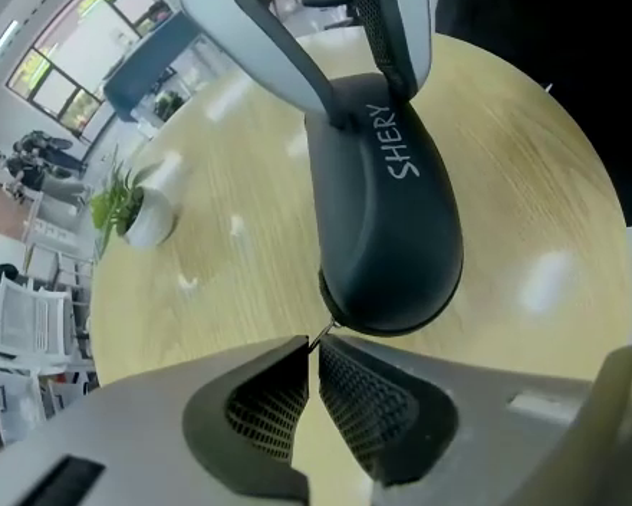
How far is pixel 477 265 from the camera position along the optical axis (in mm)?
116

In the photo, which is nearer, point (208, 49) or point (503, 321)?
point (503, 321)

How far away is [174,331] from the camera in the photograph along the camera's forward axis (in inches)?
6.96

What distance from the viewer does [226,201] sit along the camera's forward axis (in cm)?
19.1

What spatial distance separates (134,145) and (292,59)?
3.36m

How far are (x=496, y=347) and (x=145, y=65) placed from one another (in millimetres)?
1855

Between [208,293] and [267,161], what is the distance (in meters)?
0.13

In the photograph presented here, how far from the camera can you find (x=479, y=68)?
0.14 m

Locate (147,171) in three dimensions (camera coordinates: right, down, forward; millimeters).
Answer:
(-158, -72, 163)

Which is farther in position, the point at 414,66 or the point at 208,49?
the point at 208,49

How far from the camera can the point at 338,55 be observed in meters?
0.20

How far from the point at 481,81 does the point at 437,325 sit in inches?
8.60

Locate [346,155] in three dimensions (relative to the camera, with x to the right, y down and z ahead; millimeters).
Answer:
(14, -43, 91)

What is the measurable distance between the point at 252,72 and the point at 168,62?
1710 mm

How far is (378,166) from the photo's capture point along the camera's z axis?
8.3 cm

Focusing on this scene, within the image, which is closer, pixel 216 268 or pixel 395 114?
pixel 395 114

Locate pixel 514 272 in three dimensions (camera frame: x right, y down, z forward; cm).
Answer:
(12.3, 1.5, 10.8)

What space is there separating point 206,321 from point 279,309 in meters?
0.07

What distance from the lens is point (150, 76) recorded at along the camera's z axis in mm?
923

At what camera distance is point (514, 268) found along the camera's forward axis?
0.11 m

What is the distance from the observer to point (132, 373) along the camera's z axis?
0.18 metres

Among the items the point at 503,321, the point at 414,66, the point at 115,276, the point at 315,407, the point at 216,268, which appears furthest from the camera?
the point at 115,276

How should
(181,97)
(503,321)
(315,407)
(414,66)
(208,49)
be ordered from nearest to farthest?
1. (414,66)
2. (503,321)
3. (315,407)
4. (208,49)
5. (181,97)
